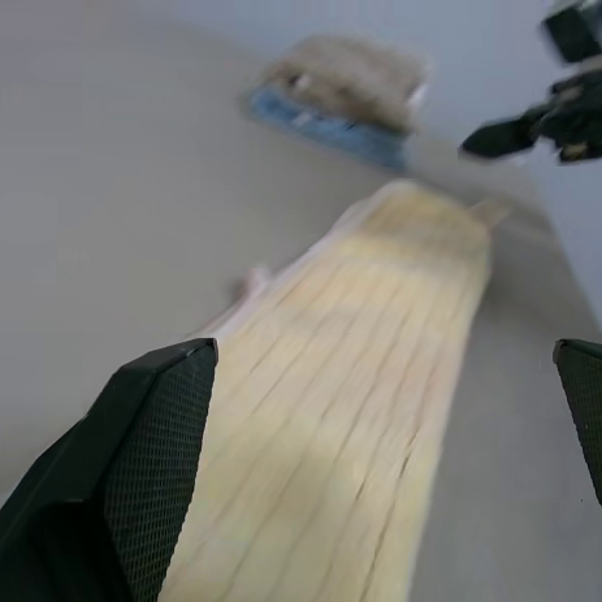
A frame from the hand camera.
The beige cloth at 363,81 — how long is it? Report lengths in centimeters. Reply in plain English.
close to 12.9 centimetres
